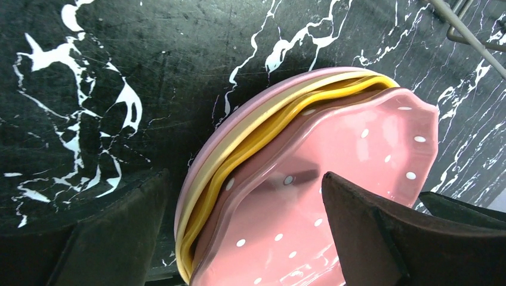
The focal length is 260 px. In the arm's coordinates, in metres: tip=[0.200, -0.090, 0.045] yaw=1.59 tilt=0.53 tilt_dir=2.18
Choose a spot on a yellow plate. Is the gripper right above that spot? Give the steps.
Yellow plate: at (248, 124)
Going straight down, the gripper lands at: (244, 176)
Error right in the image ≈ -0.002 m
Error up in the image ≈ 0.039 m
Image right, in the arm's axes = (cos(yaw), sin(yaw)) = (cos(1.59), sin(1.59)) = (-0.019, 1.000)
Image up, in the arm's axes = (-sin(yaw), cos(yaw)) = (-1.000, -0.019)
Move = error right * image right + error up * image up = -0.002 * (-0.019, 1.000) + 0.039 * (-1.000, -0.019) = (-0.039, -0.003) m
Target = tip + move = (0.200, -0.090) + (-0.039, -0.003) = (0.161, -0.093) m
Distance to move = sqrt((-0.039)^2 + (-0.003)^2) = 0.039 m
Lined up (within 0.02 m)? 0.039 >= 0.02, so no
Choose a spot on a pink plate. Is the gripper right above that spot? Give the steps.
Pink plate: at (367, 140)
Going straight down, the gripper lands at: (244, 176)
Error right in the image ≈ 0.079 m
Error up in the image ≈ 0.010 m
Image right, in the arm's axes = (cos(yaw), sin(yaw)) = (cos(1.59), sin(1.59)) = (-0.019, 1.000)
Image up, in the arm's axes = (-sin(yaw), cos(yaw)) = (-1.000, -0.019)
Move = error right * image right + error up * image up = 0.079 * (-0.019, 1.000) + 0.010 * (-1.000, -0.019) = (-0.012, 0.079) m
Target = tip + move = (0.200, -0.090) + (-0.012, 0.079) = (0.188, -0.011) m
Distance to move = sqrt((-0.012)^2 + 0.079^2) = 0.080 m
Lined up (within 0.02 m)? 0.080 >= 0.02, so no
